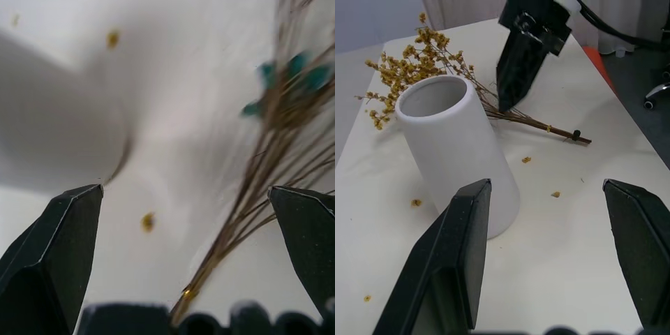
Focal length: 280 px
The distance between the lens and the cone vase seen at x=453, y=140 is 17.9cm.
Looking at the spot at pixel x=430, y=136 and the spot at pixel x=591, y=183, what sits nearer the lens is the spot at pixel x=430, y=136.
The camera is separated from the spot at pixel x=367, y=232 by 28.1cm.
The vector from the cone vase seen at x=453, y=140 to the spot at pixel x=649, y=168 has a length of 20.1cm.
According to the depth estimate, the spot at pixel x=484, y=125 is 19.7cm from the camera.
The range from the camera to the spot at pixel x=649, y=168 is 26.7cm.
